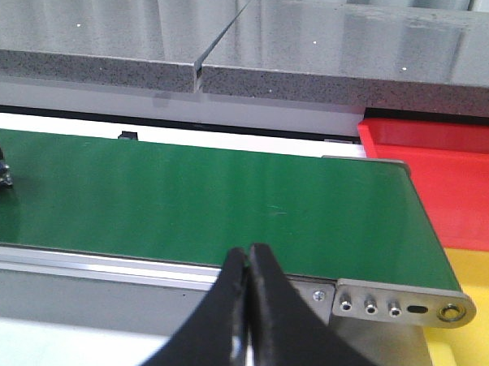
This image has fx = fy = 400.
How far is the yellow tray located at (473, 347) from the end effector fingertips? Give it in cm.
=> The fingertips are 24.6 centimeters from the yellow tray.
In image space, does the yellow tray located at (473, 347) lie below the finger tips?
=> Yes.
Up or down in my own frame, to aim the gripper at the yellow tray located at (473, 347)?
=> The gripper should go down.
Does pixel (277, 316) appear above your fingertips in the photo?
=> No.
